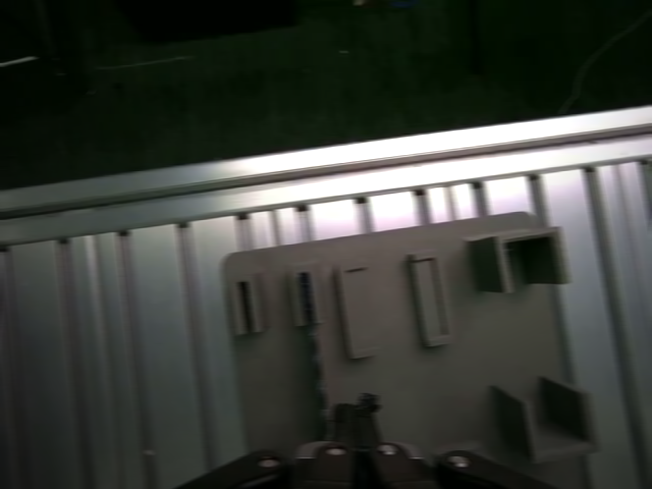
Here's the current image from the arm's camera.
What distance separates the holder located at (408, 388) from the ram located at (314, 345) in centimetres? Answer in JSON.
{"answer_cm": 6.7}

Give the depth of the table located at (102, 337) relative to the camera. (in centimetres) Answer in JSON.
{"answer_cm": 26.1}

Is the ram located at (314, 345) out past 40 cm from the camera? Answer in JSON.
{"answer": false}

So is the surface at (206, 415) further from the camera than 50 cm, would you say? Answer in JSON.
{"answer": false}

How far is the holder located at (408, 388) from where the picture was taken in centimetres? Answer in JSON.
{"answer_cm": 25.7}

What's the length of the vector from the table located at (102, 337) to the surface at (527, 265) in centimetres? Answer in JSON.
{"answer_cm": 27.8}

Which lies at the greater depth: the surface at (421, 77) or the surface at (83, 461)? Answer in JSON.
{"answer": "surface at (421, 77)"}

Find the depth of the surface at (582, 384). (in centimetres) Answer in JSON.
{"answer_cm": 26.6}

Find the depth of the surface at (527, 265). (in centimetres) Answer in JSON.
{"answer_cm": 25.6}

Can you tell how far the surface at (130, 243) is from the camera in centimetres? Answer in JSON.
{"answer_cm": 26.6}

